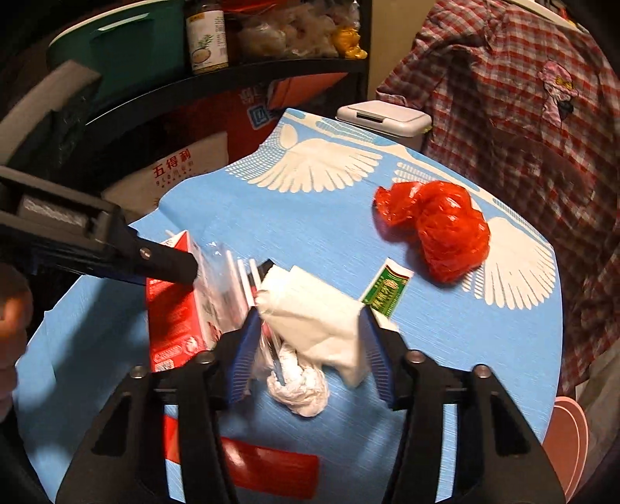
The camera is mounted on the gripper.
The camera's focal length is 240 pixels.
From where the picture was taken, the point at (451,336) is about 15.7 centimeters away.
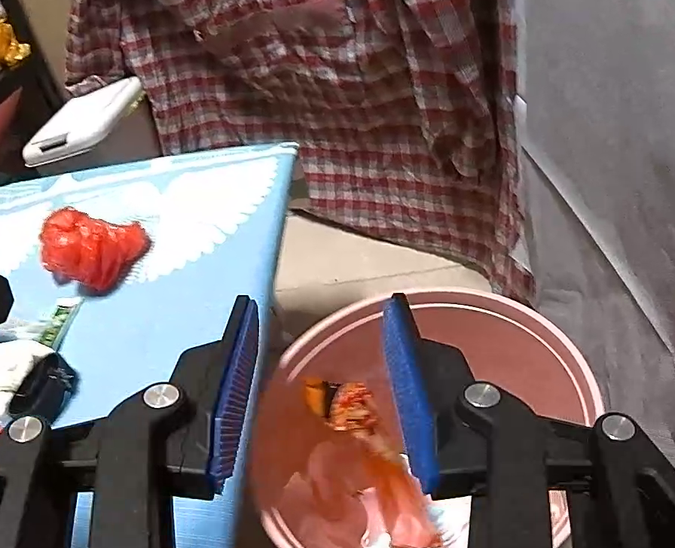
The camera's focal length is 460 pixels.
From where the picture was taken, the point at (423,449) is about 8.0 centimeters away.
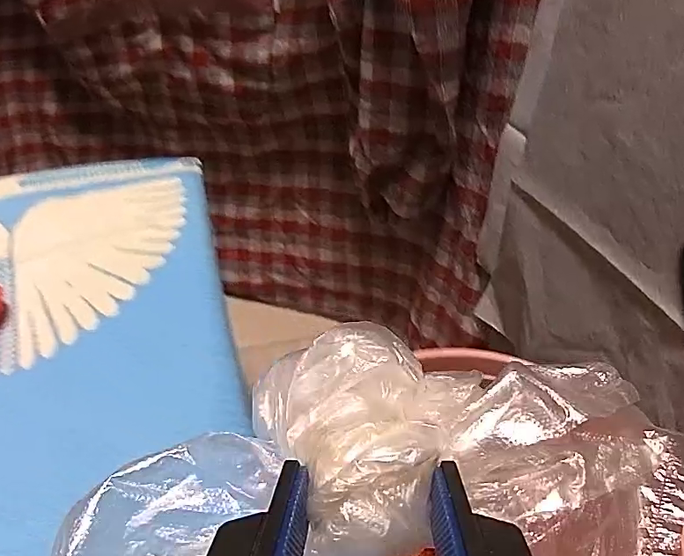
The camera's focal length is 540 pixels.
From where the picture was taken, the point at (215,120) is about 60.1 centimeters away.
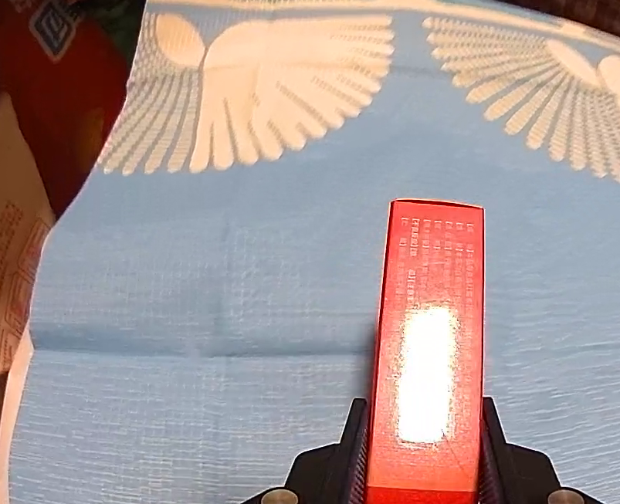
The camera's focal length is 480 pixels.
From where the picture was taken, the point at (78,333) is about 19.1 centimeters away.
